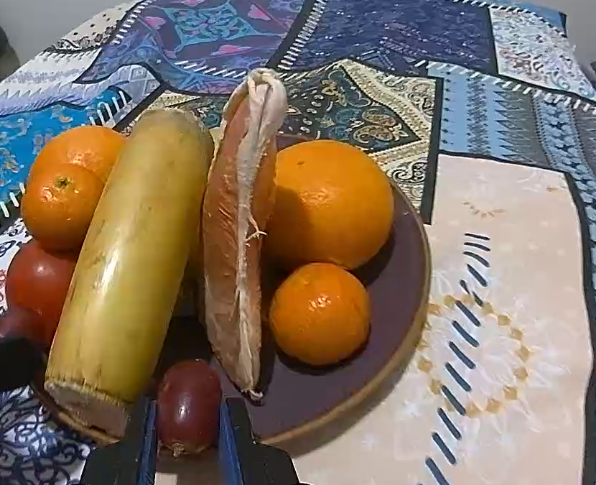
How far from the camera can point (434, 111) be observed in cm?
32.0

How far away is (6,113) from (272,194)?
40.7cm

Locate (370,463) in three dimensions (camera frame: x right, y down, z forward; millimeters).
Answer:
(29, 75, 142)

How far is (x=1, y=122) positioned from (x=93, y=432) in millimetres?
357

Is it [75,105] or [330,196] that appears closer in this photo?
[330,196]

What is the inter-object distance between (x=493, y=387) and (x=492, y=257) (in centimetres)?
6.7

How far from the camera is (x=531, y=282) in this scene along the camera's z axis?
19.4 centimetres

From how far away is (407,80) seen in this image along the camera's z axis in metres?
0.351

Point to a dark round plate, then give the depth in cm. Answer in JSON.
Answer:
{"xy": [407, 259], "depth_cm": 18.7}

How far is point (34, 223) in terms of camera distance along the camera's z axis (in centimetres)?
14.4

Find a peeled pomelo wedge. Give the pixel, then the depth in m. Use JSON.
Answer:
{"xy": [235, 253], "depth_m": 0.138}

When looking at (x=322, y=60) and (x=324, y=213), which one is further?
(x=322, y=60)

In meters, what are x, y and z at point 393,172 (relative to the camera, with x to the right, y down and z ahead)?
(0.060, -0.043, 0.270)

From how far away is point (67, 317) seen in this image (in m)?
0.118

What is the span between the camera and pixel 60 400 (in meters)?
0.116

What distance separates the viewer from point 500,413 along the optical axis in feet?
0.503

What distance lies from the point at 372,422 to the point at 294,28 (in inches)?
16.73

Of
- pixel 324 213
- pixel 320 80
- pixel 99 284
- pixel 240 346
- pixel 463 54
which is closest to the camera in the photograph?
pixel 99 284

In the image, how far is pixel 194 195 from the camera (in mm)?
147

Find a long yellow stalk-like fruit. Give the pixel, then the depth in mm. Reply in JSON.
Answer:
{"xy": [131, 253], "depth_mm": 126}
